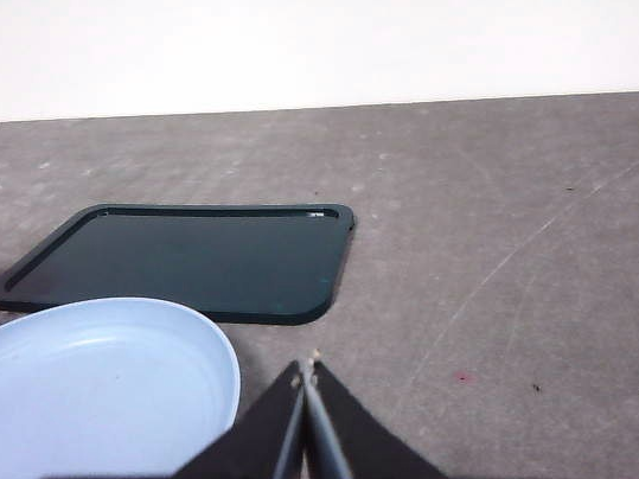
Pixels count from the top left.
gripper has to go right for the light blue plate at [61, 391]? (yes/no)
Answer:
no
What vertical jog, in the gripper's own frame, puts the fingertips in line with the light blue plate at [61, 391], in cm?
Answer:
Go 11.3 cm down.
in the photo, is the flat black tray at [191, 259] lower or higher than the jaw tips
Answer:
In the photo, the flat black tray at [191, 259] appears higher than the jaw tips.
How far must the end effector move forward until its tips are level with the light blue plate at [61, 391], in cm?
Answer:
17.2 cm or so.
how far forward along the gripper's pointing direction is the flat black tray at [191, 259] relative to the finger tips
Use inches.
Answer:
Around 11.7 in forward.
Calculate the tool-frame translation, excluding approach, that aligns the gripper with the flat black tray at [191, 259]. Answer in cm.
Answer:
Move 9.2 cm to the left and 7.4 cm down.
